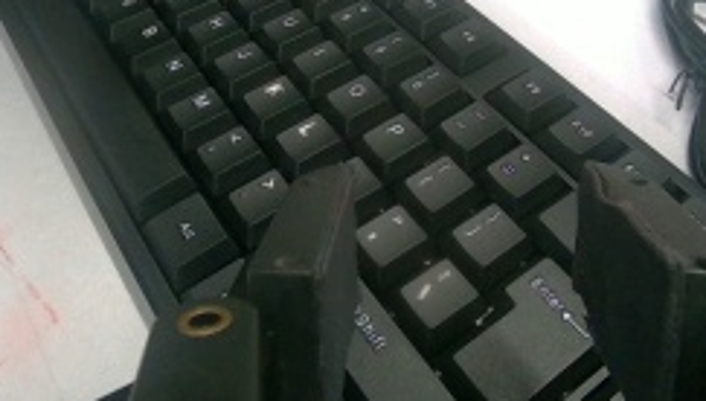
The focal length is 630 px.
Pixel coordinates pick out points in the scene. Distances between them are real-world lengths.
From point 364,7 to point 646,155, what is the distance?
0.098 meters

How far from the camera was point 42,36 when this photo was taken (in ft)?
0.687

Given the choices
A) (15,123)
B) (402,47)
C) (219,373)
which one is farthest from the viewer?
(15,123)

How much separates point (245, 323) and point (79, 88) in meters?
0.148

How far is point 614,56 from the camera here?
21.2cm

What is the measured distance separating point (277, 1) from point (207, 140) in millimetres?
57

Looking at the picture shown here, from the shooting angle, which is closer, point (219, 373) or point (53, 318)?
point (219, 373)

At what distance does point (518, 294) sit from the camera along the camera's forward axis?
139 millimetres

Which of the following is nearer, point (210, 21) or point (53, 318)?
point (53, 318)

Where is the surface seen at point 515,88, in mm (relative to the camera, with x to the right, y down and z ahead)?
(46, -32, 174)

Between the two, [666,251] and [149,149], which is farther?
[149,149]

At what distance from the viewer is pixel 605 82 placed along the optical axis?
20.5 centimetres

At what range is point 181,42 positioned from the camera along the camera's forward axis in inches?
8.13

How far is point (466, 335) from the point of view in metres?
0.139

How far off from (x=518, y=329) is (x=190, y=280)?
0.076 meters

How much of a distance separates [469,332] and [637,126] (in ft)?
0.327

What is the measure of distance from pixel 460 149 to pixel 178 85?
0.085m

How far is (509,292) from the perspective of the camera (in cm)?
13.9

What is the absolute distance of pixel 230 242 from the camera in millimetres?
157

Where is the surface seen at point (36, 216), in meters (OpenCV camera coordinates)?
(-0.090, 0.004, 0.189)

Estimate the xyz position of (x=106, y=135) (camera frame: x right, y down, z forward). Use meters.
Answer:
(-0.068, -0.018, 0.181)

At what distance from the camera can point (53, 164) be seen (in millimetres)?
200

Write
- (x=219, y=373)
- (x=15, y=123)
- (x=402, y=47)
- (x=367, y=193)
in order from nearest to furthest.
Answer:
1. (x=219, y=373)
2. (x=367, y=193)
3. (x=402, y=47)
4. (x=15, y=123)
